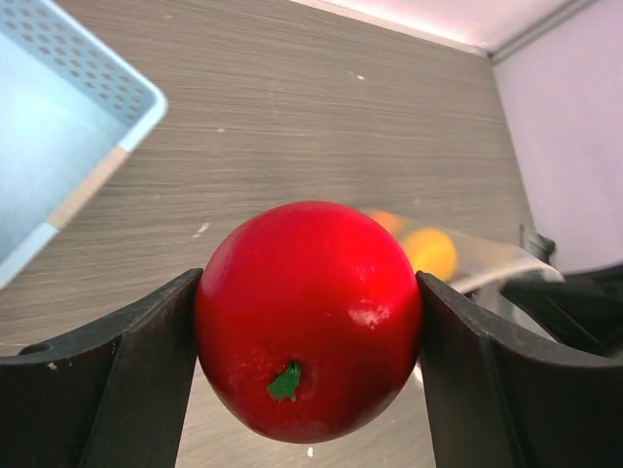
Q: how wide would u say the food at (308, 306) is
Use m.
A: 0.070
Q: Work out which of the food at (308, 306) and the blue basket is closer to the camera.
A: food
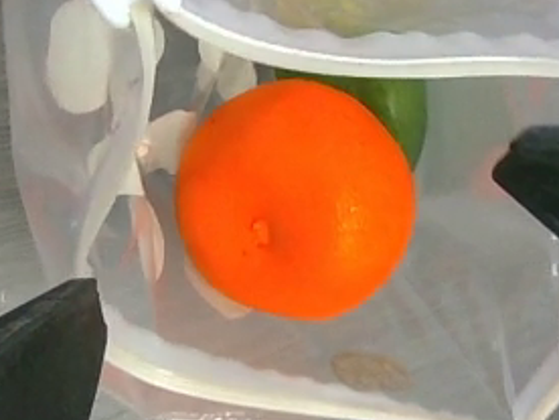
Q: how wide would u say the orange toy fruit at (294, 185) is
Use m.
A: 0.075
